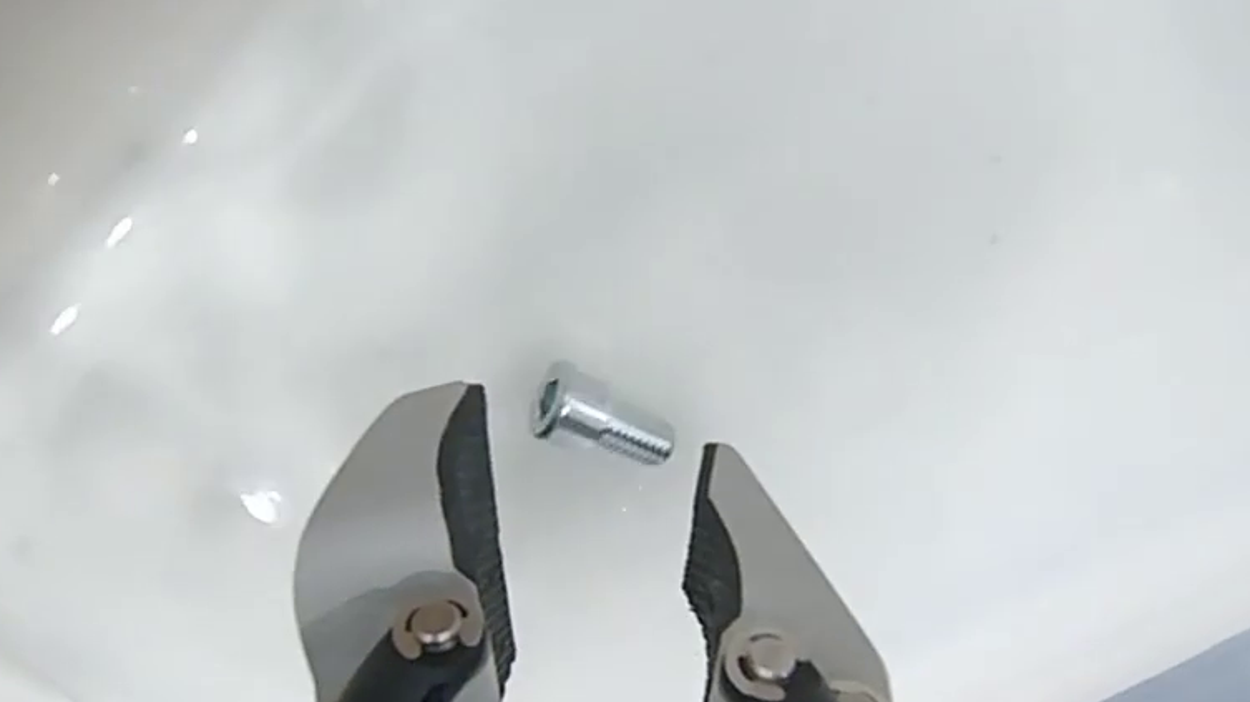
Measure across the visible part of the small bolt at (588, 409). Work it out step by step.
True span: about 2.4 cm
Opposite edges: (539, 396), (675, 432)
Span in the image = sqrt((675 - 539)^2 + (432 - 396)^2) = 141 px
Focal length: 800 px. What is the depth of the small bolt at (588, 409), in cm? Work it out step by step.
Depth = focal length * true span / span in the image = 800 * 2.4 / 141 = 13.6 cm
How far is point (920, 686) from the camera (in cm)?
18.3
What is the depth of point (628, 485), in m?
0.140
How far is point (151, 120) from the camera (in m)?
0.098
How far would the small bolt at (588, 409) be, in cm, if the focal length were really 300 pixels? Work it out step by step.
Depth = focal length * true span / span in the image = 300 * 2.4 / 141 = 5.1 cm
